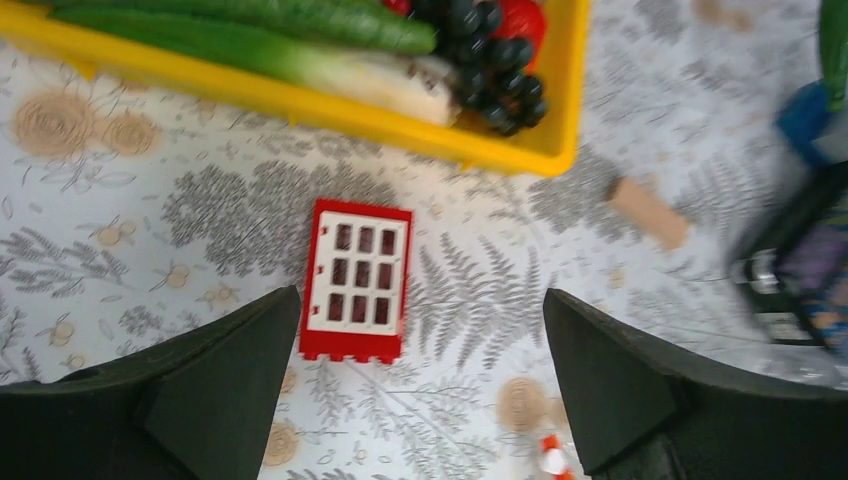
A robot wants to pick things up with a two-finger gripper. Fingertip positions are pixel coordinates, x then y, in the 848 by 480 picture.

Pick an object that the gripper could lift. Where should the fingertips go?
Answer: [[290, 278], [414, 288]]

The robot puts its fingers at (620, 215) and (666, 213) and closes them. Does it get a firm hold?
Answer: No

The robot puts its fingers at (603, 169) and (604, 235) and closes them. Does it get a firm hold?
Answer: No

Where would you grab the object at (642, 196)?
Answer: [[619, 236], [644, 177]]

